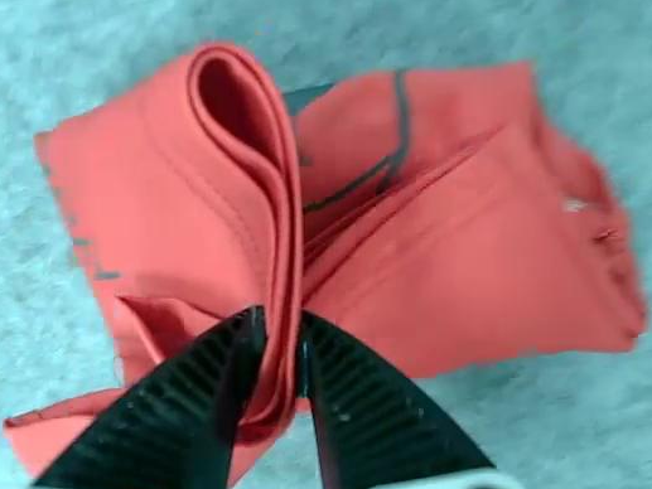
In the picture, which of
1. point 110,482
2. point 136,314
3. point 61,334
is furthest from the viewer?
point 61,334

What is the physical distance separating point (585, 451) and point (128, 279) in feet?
0.695

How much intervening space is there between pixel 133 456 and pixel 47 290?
0.167m

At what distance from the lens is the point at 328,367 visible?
0.364 feet

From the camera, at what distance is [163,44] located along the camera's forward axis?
0.669 feet

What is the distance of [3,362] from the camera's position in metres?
0.237

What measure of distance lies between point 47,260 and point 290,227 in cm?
14.5

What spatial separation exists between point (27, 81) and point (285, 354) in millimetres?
154

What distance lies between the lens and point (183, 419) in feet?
0.306

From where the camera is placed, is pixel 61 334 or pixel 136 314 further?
pixel 61 334

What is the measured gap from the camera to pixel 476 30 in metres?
0.209

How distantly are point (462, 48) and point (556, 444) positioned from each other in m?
0.176

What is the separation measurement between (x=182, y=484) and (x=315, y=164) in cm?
13.2

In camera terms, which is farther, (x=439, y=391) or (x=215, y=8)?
(x=439, y=391)

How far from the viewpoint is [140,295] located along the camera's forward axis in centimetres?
18.8

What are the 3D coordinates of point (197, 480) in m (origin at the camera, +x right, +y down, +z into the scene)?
(-0.019, 0.035, 0.084)

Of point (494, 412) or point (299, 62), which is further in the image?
point (494, 412)

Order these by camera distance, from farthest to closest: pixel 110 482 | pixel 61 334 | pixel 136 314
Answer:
pixel 61 334 → pixel 136 314 → pixel 110 482

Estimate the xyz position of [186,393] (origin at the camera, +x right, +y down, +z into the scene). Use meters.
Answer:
(-0.024, 0.026, 0.099)

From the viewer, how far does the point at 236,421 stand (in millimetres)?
114

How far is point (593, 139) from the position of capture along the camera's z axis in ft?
0.730

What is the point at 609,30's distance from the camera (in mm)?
211

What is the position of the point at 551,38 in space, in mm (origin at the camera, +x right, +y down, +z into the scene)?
(82, -75, 211)
